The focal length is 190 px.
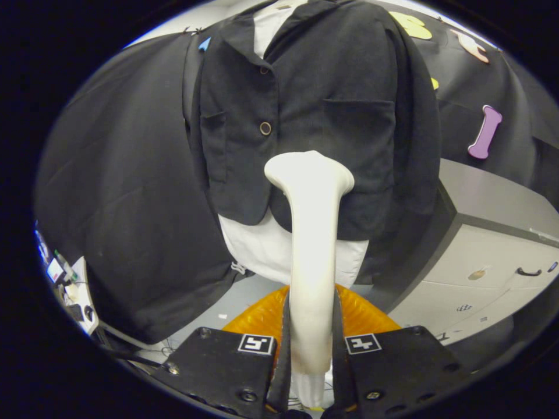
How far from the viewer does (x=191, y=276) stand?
3.765ft

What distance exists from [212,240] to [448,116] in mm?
1493

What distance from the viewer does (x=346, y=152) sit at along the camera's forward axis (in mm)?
218

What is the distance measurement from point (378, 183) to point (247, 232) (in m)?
0.28

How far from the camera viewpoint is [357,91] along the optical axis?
0.588ft

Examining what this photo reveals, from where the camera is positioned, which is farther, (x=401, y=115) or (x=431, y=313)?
(x=431, y=313)

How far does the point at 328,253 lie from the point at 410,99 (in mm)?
269

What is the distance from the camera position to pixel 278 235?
0.35 meters

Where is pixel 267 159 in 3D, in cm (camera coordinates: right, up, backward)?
(-2.0, 8.8, -28.0)

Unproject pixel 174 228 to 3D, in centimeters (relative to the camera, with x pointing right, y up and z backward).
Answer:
(-61.8, -12.3, -95.7)

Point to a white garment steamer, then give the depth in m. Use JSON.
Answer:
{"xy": [312, 233], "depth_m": 0.130}

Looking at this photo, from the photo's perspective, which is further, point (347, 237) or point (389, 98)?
point (347, 237)

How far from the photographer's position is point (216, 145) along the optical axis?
0.32 meters

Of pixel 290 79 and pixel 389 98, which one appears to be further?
pixel 290 79

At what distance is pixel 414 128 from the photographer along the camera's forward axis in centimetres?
19.1

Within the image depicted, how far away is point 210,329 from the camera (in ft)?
0.22

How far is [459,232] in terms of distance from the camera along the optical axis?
160mm

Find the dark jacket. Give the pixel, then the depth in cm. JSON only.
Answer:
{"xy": [315, 105], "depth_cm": 20.7}

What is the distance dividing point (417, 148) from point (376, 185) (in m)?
0.09
